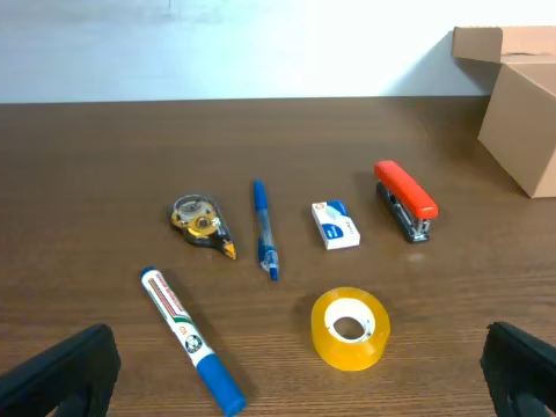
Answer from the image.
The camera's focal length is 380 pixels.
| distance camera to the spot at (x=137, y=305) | 301 mm |
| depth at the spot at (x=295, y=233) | 357 mm |
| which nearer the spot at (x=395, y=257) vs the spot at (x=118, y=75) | the spot at (x=395, y=257) |
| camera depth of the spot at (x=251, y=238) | 356 mm |
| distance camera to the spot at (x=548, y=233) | 341 mm |
